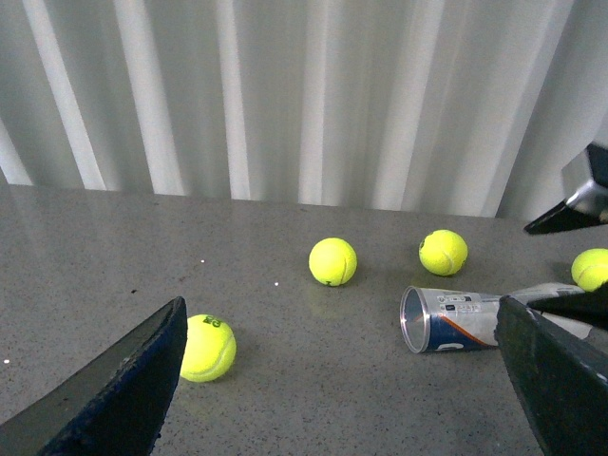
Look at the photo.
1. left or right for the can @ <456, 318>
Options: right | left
right
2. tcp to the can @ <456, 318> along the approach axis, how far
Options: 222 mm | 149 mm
222 mm
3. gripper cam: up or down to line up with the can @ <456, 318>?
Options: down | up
down
